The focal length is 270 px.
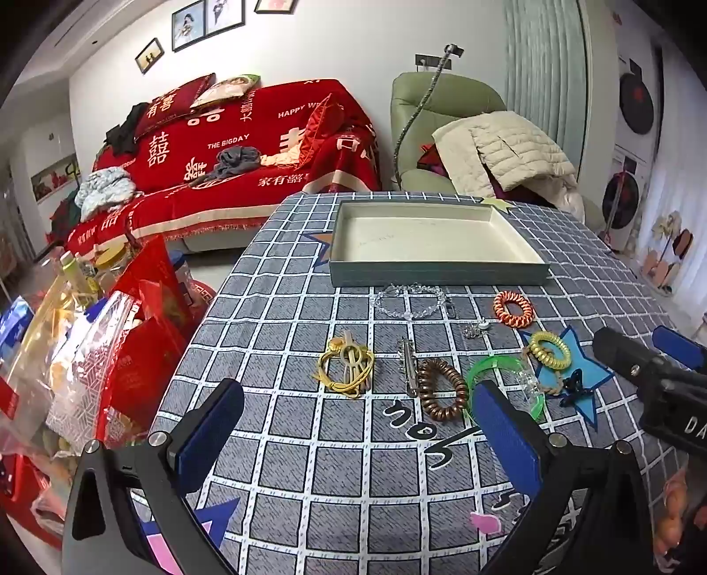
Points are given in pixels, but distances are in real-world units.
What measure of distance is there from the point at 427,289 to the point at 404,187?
69.5 cm

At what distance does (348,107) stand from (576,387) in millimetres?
1751

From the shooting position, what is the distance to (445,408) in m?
0.18

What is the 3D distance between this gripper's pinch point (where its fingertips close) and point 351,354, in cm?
10.3

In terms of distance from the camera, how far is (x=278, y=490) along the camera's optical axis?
15.1cm

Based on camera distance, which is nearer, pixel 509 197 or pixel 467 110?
pixel 509 197

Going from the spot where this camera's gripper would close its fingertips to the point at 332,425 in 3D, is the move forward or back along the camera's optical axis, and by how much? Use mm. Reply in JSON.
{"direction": "forward", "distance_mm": 62}

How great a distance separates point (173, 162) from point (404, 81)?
1.59 meters

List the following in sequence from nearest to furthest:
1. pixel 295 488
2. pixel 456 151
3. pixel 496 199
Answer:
pixel 295 488, pixel 496 199, pixel 456 151

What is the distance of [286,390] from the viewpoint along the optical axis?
0.22 meters

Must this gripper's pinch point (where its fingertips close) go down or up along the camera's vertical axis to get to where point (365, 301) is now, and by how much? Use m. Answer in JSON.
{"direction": "up", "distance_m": 0.036}

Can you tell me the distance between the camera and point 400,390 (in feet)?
0.71

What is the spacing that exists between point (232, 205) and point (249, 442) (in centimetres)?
116.9

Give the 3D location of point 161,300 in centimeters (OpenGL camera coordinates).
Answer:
(-27.2, 0.3, -31.1)

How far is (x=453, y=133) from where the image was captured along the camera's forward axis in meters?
0.83

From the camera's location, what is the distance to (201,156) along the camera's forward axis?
1411 millimetres

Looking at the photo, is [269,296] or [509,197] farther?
[509,197]

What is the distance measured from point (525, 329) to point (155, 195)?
72.27 inches

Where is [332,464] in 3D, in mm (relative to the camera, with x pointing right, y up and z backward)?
(-17, -114, -168)

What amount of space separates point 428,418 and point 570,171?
104.5cm

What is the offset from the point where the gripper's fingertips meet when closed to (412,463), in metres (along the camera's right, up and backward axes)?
(0.040, -0.079, -0.036)

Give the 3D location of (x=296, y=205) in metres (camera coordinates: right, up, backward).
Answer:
(-0.127, 0.206, -0.541)

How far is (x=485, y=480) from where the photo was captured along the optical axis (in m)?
0.15

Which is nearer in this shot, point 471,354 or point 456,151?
point 471,354

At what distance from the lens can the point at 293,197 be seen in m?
0.58

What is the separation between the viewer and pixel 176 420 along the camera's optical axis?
0.609 ft

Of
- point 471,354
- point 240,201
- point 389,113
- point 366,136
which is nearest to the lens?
point 471,354
